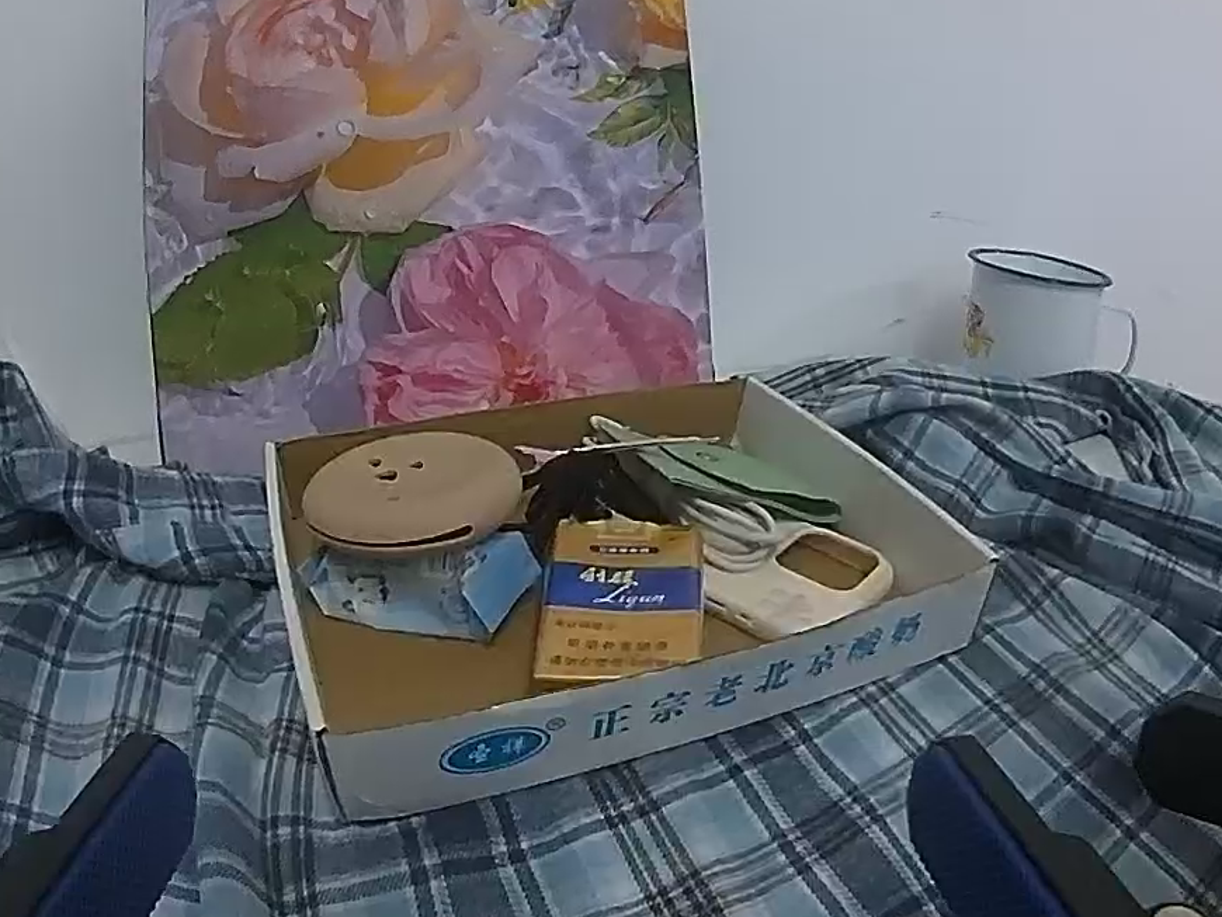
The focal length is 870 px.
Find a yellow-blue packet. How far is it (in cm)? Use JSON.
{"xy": [615, 594], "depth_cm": 30.4}
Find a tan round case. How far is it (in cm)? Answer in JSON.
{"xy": [406, 493], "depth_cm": 32.4}
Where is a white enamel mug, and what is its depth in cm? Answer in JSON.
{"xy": [1035, 311], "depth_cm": 48.4}
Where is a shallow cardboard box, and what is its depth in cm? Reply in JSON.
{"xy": [651, 711], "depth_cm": 24.4}
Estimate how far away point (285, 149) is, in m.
0.40
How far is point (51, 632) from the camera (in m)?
0.28
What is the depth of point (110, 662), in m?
0.28
